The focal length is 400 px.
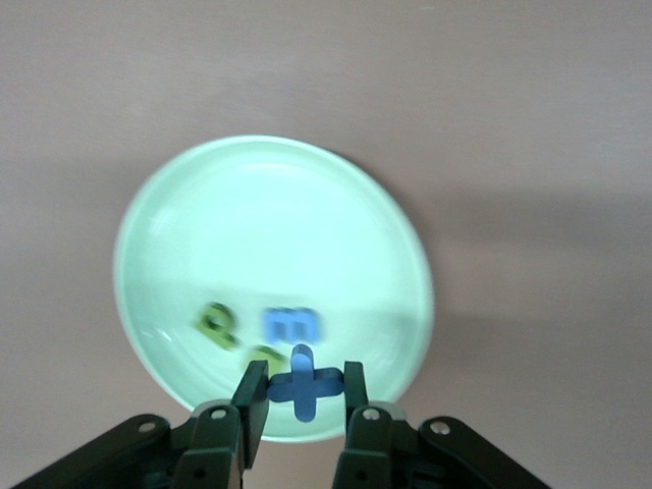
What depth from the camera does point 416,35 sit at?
0.221 meters

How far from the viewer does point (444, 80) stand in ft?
0.735

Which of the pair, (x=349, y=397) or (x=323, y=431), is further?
(x=323, y=431)

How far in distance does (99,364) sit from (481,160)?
317 mm

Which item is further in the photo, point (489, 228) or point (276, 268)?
point (276, 268)

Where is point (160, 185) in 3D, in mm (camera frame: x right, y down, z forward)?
(-103, -38, 240)

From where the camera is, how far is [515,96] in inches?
8.66

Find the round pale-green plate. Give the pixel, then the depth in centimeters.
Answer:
(183, 194), 25.3 centimeters

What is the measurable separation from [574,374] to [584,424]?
3.8 centimetres

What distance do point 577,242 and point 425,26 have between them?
0.503ft

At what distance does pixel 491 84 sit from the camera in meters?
0.220

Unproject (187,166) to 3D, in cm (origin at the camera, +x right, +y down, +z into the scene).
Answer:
(-8.5, -5.0, 23.7)

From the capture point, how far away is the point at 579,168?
0.223 metres

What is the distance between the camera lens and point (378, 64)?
22.7cm

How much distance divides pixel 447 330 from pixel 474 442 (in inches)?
6.26

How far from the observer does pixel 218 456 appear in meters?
0.091

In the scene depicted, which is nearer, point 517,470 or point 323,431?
point 517,470

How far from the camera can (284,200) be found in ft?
0.816
